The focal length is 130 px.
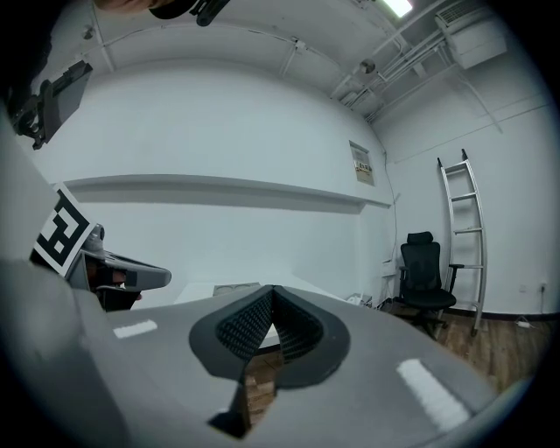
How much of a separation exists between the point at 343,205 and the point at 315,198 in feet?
1.38

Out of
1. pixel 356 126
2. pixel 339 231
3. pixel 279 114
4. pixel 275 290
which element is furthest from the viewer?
pixel 356 126

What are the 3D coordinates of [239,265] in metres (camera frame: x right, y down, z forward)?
(-0.294, 0.341, 0.970)

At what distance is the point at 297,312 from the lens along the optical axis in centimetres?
7.5

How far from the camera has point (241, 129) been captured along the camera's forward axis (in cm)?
93.1

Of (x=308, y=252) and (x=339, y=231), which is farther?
(x=339, y=231)

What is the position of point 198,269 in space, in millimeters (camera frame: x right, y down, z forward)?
(-579, 349, 854)

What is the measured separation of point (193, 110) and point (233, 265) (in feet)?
4.29

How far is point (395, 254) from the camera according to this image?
62.95 inches

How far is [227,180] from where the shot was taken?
0.90 metres

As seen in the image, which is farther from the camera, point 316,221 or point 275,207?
point 316,221

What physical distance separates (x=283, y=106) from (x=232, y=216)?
123.8 centimetres

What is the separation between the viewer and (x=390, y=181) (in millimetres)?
1710

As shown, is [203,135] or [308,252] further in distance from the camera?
[308,252]

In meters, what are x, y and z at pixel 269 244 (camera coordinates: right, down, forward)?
(-0.063, 0.193, 1.084)

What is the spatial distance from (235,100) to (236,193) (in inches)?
35.41

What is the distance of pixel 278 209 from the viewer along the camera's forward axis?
115.2 cm

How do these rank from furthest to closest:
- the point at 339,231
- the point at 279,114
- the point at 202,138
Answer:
the point at 339,231 → the point at 279,114 → the point at 202,138

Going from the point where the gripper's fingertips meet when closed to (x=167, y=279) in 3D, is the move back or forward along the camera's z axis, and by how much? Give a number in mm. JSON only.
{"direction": "forward", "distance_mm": 51}

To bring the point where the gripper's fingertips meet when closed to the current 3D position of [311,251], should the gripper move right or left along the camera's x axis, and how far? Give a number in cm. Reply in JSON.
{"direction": "right", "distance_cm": 32.6}

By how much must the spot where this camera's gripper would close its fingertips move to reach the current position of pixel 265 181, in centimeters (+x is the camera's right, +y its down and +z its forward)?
(-8.2, -34.7, 84.8)

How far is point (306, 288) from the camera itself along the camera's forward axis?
78.0 centimetres

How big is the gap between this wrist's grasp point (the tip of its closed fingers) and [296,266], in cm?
111.2

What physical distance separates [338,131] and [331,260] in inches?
61.11

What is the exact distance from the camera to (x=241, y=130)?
0.93 meters

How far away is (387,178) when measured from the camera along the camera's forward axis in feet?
5.65

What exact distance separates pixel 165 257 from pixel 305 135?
1.61 meters
